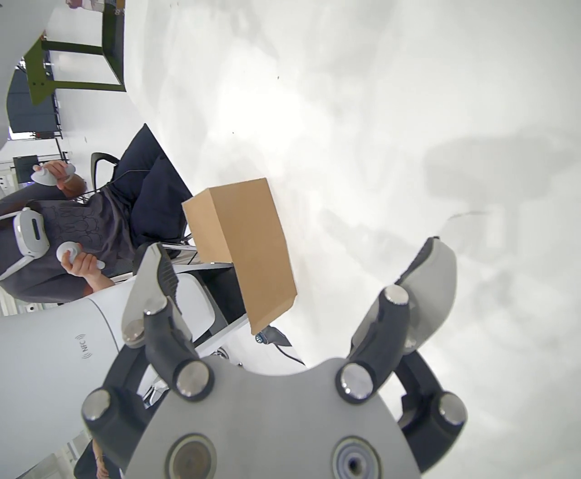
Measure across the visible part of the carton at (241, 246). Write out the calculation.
Physical size ≈ 17.0 cm
Edge pixels: (222, 186), (267, 325)
Apparent size = √((267 − 222)² + (325 − 186)²) = 146 px
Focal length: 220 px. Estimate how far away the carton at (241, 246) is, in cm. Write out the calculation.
Depth = focal length × physical size ÷ apparent size = 220 × 17.0 ÷ 146 = 25.6 cm
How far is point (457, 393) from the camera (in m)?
0.180
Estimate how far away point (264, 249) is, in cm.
25.5
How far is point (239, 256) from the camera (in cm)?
23.1
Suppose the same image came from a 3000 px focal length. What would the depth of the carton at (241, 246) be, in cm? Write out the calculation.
Depth = focal length × physical size ÷ apparent size = 3000 × 17.0 ÷ 146 = 349.3 cm
